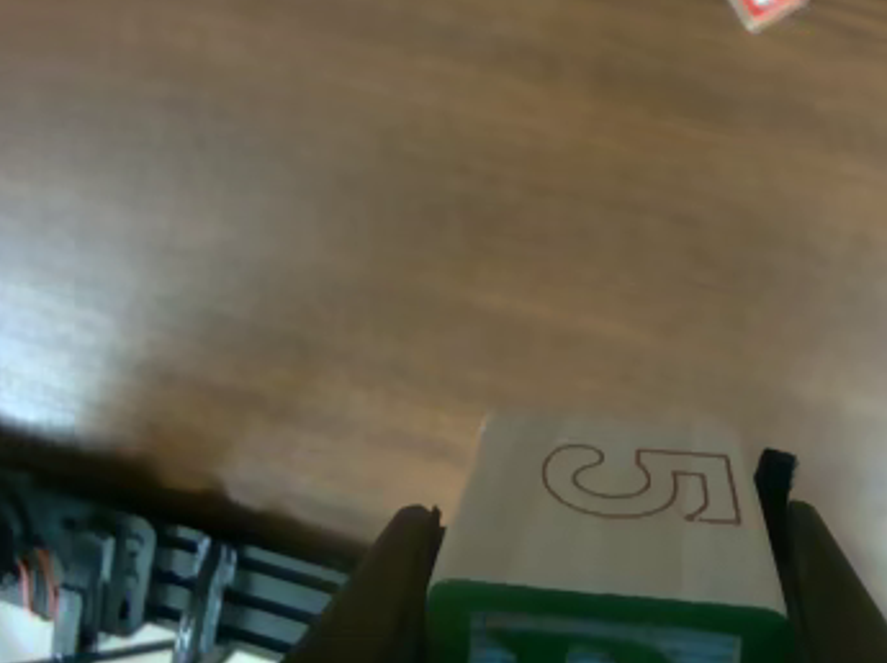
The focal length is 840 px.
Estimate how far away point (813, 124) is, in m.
0.405
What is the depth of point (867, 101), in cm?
40.1
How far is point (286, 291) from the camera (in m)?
0.445
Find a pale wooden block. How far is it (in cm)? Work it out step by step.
Location: (605, 602)
Endpoints: (435, 565), (775, 565)
Apparent size = 775 − 435 = 340 px
Actual size ≈ 3.0 cm
Distance from the camera = focal length × actual size ÷ apparent size = 840 × 3.0 ÷ 340 = 7.4 cm
